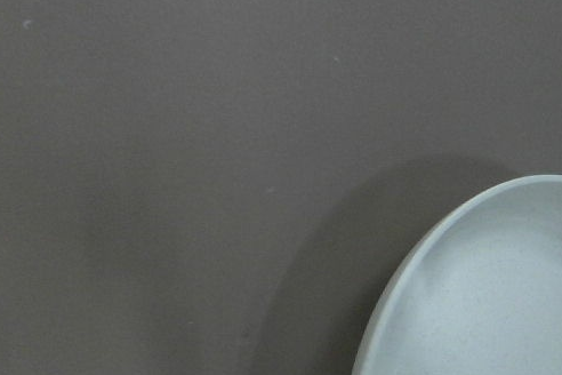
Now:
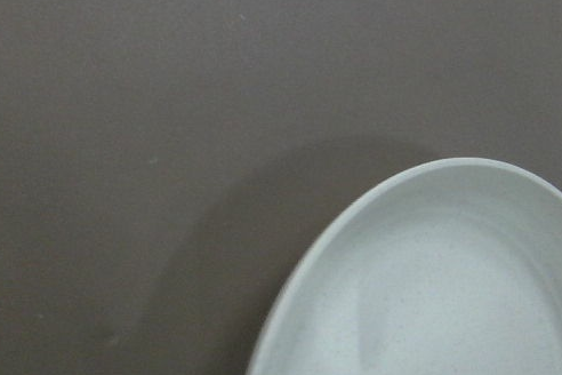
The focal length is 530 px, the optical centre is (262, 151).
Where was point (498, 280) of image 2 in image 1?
[561, 271]
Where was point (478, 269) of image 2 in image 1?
[542, 261]
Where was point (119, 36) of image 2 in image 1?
[237, 74]
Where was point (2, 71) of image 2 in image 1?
[150, 110]
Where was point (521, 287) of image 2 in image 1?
out of view
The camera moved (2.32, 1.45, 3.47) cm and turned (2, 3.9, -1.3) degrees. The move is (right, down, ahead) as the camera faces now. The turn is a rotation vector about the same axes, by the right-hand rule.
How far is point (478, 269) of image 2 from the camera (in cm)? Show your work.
Match in image 1: (542, 261)
Lens distortion: small
Without the rotation = (542, 261) rotated by (-2, -3.9, 1.3) degrees = (497, 282)
Parallax in x = 497 − 478 = 19 px
Pixels from centre = 497 − 262 = 235 px
Depth = (focal length × move right − pixels from centre × move ahead) / parallax = (530 × 2.32 − 235 × 3.47) / 19 = (1229.6 − 815.45) / 19 = 414.15 / 19 = 21.8 cm
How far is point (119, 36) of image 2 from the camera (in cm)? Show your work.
Match in image 1: (237, 74)
Lens distortion: small
Without the rotation = (237, 74) rotated by (-2, -3.9, 1.3) degrees = (202, 91)
Parallax in x = 202 − 119 = 83 px
Pixels from centre = 202 − 262 = -60 px
Depth = (focal length × move right − pixels from centre × move ahead) / parallax = (530 × 2.32 − (-60) × 3.47) / 83 = (1229.6 − (-208.2)) / 83 = 1437.8 / 83 = 17.3 cm
